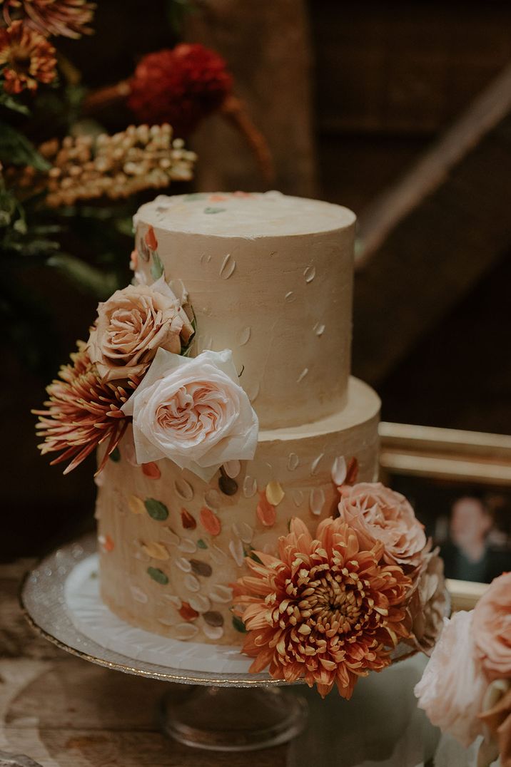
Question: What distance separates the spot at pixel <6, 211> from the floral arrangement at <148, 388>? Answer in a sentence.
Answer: A string stretched from the spot at pixel <6, 211> to the floral arrangement at <148, 388> would measure 16.8 cm.

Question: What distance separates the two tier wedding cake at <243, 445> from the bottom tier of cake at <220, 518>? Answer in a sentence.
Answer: A string stretched from the two tier wedding cake at <243, 445> to the bottom tier of cake at <220, 518> would measure 6.4 cm.

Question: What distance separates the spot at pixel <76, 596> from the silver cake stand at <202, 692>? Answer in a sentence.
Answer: A string stretched from the spot at pixel <76, 596> to the silver cake stand at <202, 692> would measure 10.7 cm.

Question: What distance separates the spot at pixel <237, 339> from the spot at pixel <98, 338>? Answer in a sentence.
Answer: A string stretched from the spot at pixel <237, 339> to the spot at pixel <98, 338> would measure 8.1 cm.

